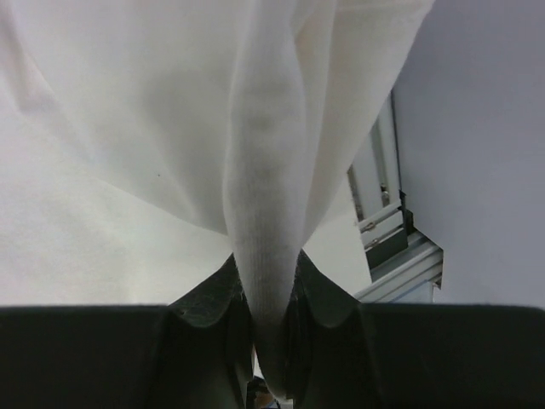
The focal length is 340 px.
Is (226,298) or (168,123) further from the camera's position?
(168,123)

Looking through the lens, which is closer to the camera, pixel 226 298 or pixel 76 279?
pixel 226 298

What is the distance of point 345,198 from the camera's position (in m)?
0.269

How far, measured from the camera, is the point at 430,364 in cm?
2.9

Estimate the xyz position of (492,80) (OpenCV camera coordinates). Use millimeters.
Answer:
(121, -67, 181)

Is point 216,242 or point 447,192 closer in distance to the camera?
point 216,242

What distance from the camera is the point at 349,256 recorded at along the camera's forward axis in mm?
321

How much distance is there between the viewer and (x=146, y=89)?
0.530ft

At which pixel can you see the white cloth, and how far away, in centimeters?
(266, 214), 11.4 centimeters

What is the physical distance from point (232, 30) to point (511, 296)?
1.002 ft

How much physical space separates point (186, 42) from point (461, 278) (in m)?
0.354

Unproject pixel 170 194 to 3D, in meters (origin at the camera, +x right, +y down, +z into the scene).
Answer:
(-0.060, -0.005, 0.200)

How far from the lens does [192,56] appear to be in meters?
0.162

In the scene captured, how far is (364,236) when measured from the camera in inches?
13.39

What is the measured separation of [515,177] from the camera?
20.4 cm

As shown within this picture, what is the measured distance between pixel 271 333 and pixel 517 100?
0.176m

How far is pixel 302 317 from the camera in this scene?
0.218 ft

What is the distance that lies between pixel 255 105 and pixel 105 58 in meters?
0.086
